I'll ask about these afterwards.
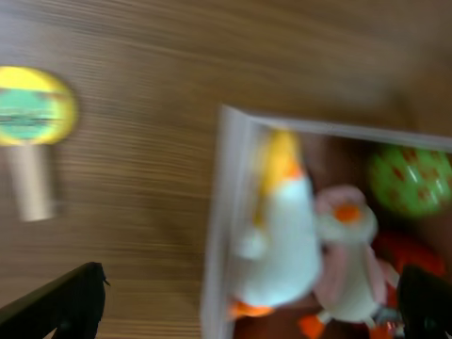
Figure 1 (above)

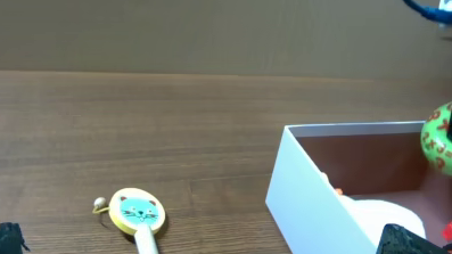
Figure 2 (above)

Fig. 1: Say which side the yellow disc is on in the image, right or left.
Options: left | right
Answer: left
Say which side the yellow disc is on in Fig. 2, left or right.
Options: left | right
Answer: left
